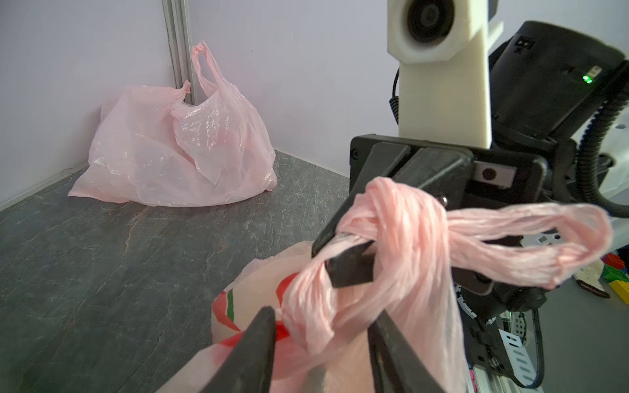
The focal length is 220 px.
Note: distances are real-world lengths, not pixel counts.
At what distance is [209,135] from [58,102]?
23.4 cm

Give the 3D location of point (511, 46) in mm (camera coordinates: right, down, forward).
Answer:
(123, -87, 139)

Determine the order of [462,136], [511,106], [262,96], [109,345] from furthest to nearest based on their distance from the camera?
[262,96] > [109,345] > [511,106] > [462,136]

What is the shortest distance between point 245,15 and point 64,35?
0.32 metres

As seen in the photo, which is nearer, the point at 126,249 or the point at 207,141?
the point at 126,249

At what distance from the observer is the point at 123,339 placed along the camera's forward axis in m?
0.26

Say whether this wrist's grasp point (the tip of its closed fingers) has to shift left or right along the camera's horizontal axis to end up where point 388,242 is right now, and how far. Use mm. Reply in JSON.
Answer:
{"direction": "right", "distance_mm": 23}

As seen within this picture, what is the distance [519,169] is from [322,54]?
1.705ft

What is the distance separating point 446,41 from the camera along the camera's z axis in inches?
3.41

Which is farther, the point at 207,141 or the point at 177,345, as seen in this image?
the point at 207,141

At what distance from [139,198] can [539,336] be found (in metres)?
0.63

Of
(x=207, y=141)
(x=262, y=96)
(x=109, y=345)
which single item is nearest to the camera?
(x=109, y=345)

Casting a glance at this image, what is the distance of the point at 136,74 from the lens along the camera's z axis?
486 mm

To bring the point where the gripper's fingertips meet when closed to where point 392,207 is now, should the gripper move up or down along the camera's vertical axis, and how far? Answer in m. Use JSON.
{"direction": "up", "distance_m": 0.046}

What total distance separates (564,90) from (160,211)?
0.50 metres

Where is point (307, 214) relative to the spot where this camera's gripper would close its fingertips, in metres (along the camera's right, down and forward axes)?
(-0.020, -0.009, 0.373)

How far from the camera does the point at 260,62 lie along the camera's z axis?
21.79 inches

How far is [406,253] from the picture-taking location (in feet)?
0.23

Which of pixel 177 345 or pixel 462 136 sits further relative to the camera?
pixel 177 345

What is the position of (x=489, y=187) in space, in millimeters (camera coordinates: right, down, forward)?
(81, -3, 104)

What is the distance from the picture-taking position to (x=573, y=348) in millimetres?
396

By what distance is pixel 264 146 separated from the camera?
491mm

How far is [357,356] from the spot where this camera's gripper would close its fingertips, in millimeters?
20

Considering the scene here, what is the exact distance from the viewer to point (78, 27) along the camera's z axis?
0.37 m

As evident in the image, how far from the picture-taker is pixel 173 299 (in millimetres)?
296

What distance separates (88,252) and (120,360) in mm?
157

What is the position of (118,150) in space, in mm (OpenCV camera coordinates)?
(-299, -60, 331)
